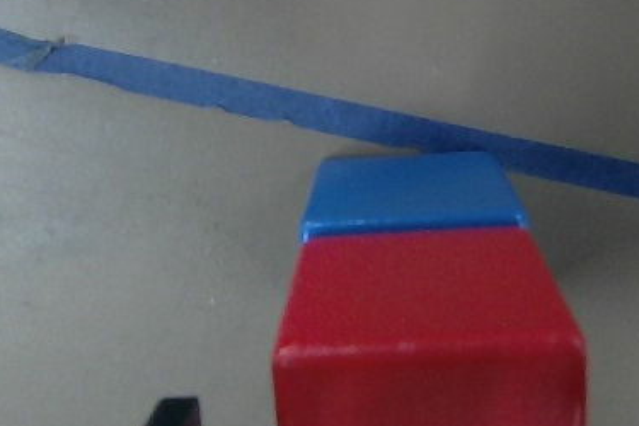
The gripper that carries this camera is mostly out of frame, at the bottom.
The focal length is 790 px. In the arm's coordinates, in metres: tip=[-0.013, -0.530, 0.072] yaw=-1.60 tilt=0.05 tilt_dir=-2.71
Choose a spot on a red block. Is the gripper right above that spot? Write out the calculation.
Red block: pixel (430, 362)
Going straight down, the gripper lands at: (436, 409)
Error right in the picture: about -0.004 m
Error up in the picture: about 0.025 m
Picture right, in the arm's axes = (cos(yaw), sin(yaw)) = (cos(-1.60), sin(-1.60)) = (-0.029, -1.000)
Picture up, in the arm's axes = (-sin(yaw), cos(yaw)) = (1.000, -0.029)
Move = error right * picture right + error up * picture up = -0.004 * (-0.029, -1.000) + 0.025 * (1.000, -0.029) = (0.025, 0.003) m
Goal = tip + move = (-0.013, -0.530) + (0.025, 0.003) = (0.012, -0.527) m
Length of the move = sqrt(0.025^2 + 0.003^2) = 0.025 m
Lined up (within 0.02 m)? 0.025 >= 0.02, so no
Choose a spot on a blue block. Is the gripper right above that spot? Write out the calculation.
Blue block: pixel (440, 191)
Going straight down, the gripper lands at: (436, 409)
Error right in the picture: about 0.004 m
Error up in the picture: about 0.038 m
Picture right, in the arm's axes = (cos(yaw), sin(yaw)) = (cos(-1.60), sin(-1.60)) = (-0.029, -1.000)
Picture up, in the arm's axes = (-sin(yaw), cos(yaw)) = (1.000, -0.029)
Move = error right * picture right + error up * picture up = 0.004 * (-0.029, -1.000) + 0.038 * (1.000, -0.029) = (0.038, -0.005) m
Goal = tip + move = (-0.013, -0.530) + (0.038, -0.005) = (0.025, -0.535) m
Length of the move = sqrt(0.038^2 + (-0.005)^2) = 0.038 m
Lined up (within 0.02 m)? 0.038 >= 0.02, so no
